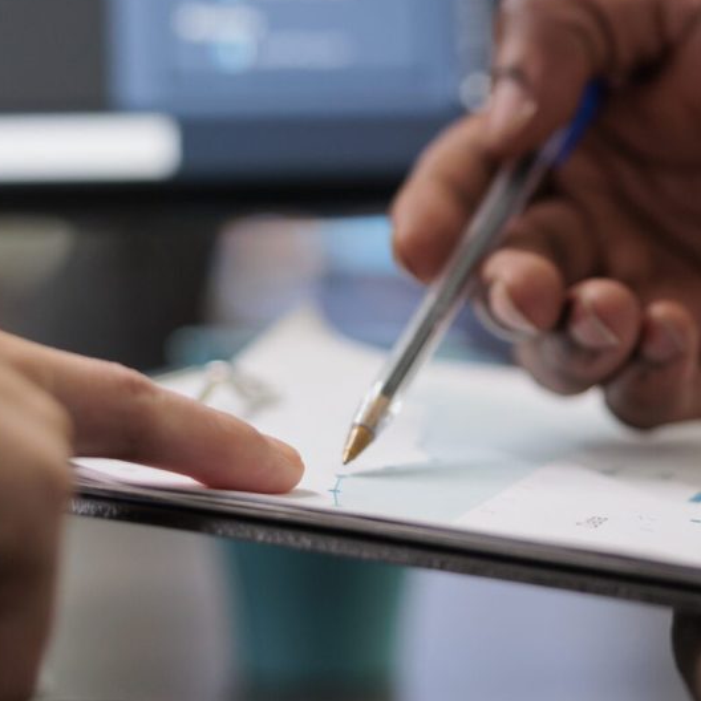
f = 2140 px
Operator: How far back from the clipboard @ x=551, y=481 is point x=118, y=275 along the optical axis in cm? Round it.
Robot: 36 cm
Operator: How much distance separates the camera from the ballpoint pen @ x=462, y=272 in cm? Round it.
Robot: 64 cm
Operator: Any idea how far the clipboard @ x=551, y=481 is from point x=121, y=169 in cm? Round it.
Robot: 29 cm
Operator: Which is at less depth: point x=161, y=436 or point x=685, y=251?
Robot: point x=161, y=436
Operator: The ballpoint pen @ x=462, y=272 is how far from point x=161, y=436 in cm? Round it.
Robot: 18 cm
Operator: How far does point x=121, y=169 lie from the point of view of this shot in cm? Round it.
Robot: 78 cm
